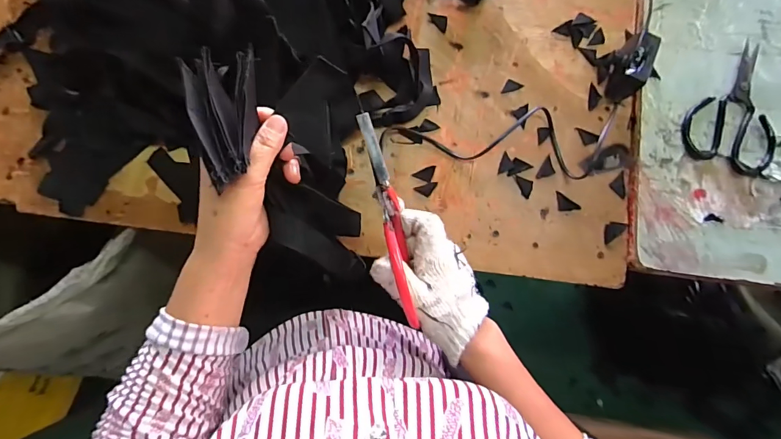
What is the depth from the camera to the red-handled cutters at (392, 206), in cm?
35.9
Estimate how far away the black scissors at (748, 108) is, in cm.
51.2
